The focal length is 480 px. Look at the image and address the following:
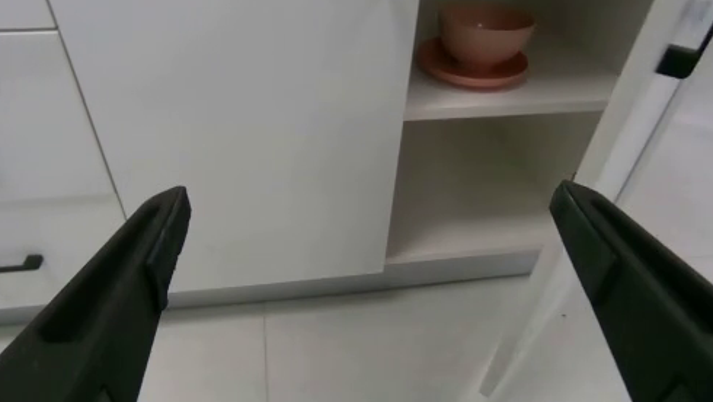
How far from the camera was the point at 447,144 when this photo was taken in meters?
1.03

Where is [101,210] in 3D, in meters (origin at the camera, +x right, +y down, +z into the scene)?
(-0.349, 0.013, 0.637)

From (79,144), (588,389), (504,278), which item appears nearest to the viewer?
(79,144)

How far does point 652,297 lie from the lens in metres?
0.09

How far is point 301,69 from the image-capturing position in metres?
0.56

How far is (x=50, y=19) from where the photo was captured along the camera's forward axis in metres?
0.49

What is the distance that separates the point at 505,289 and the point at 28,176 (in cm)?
80.2

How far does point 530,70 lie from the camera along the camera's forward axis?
2.536 ft

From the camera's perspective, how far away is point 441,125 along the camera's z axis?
1.07 meters

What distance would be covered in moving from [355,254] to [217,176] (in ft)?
0.82

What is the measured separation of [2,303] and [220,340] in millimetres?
338

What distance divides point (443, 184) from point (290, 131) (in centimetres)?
43.0

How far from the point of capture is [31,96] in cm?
53.3

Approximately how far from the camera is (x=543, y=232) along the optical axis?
87.2 cm

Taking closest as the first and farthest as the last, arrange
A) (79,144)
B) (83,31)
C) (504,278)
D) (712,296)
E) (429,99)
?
(712,296)
(83,31)
(79,144)
(429,99)
(504,278)

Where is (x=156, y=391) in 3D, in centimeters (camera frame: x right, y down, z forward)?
(-31.8, 30.2, 72.8)

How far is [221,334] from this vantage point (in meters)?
0.81

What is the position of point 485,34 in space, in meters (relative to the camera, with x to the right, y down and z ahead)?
(0.181, -0.234, 0.697)

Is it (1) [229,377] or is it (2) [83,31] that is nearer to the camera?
(2) [83,31]

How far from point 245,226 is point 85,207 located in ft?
0.70

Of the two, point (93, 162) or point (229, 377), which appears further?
point (229, 377)

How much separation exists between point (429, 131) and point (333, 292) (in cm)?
41.7

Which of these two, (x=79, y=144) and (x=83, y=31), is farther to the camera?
(x=79, y=144)
